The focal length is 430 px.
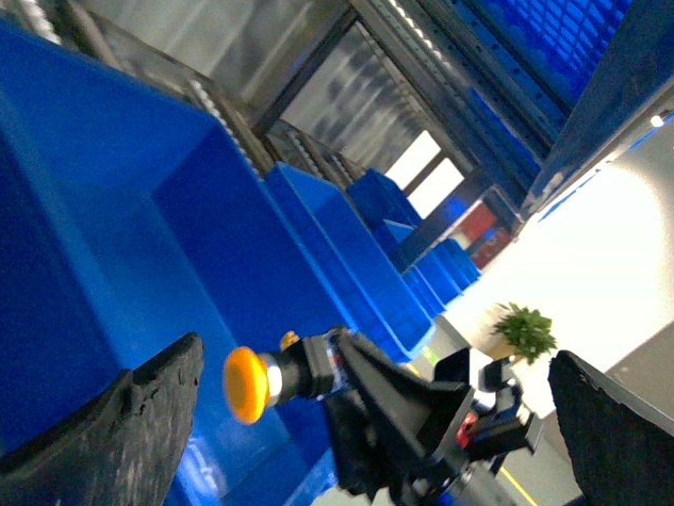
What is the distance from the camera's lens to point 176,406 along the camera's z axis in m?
0.083

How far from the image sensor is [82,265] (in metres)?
0.270

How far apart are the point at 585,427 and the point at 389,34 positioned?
1105mm

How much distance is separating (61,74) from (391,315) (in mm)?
750

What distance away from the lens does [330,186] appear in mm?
1025

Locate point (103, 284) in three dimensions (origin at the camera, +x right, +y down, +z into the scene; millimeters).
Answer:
(-151, 21, 273)

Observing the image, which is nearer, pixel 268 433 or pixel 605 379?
pixel 605 379

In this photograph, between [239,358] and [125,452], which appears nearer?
[125,452]

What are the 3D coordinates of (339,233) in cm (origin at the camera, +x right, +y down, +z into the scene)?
(0.5, -4.5, 101.5)

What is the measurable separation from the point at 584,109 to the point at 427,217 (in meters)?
0.860

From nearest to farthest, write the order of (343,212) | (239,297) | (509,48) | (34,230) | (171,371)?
1. (171,371)
2. (34,230)
3. (509,48)
4. (239,297)
5. (343,212)

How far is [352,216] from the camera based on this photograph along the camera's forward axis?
103.5 cm

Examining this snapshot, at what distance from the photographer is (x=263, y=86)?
4.167ft

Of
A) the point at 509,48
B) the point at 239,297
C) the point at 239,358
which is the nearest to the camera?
the point at 239,358

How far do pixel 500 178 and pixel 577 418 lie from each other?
3.115 ft

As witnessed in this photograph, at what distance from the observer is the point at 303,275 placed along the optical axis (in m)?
0.581

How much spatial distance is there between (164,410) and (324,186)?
3.077ft

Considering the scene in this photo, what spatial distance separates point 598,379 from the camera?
88 mm

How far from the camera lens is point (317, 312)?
57.3cm

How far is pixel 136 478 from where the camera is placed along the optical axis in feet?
0.232

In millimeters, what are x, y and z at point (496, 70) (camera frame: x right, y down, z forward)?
(184, -210, 489)

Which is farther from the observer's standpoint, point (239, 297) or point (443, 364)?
point (239, 297)

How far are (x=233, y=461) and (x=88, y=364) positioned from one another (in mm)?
282
